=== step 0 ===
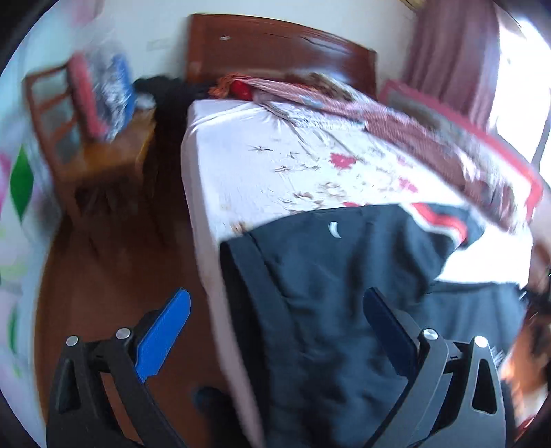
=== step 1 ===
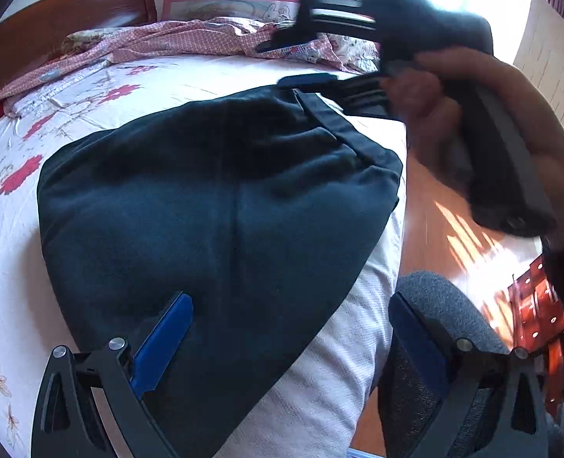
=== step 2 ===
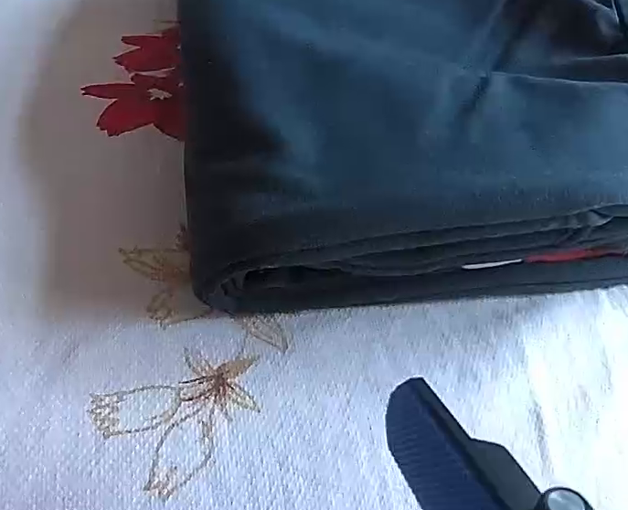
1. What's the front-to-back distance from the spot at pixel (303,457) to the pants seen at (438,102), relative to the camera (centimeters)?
4.8 centimeters
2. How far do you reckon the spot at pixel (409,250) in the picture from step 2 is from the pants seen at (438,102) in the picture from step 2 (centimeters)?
6.6 centimeters
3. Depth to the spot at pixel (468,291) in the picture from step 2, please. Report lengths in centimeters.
21.9 centimeters
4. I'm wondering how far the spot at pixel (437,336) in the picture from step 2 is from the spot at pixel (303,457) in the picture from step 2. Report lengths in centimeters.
7.1 centimeters
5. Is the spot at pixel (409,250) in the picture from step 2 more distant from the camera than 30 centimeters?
no
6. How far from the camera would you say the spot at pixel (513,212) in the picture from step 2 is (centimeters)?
17.8 centimeters
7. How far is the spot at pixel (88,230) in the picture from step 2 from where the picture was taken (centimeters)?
19.5 centimeters
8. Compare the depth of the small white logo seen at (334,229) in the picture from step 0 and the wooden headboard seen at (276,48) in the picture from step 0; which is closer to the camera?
the small white logo
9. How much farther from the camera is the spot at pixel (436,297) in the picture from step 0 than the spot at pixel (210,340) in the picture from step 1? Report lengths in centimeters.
13.8 centimeters
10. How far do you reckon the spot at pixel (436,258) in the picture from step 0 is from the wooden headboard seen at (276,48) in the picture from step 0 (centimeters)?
173.6 centimeters
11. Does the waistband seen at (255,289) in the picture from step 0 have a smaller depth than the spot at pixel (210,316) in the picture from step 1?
no
